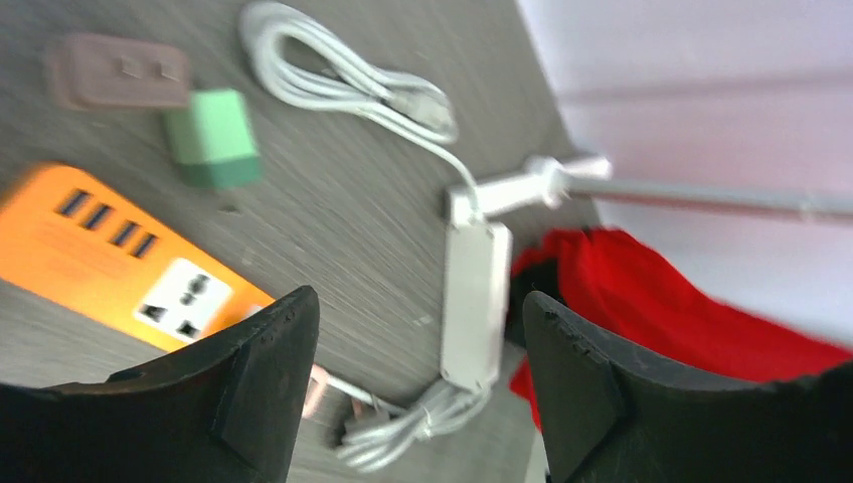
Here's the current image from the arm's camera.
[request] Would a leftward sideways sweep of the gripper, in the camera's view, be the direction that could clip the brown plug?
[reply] Yes.
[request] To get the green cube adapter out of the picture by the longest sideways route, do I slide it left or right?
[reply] Right.
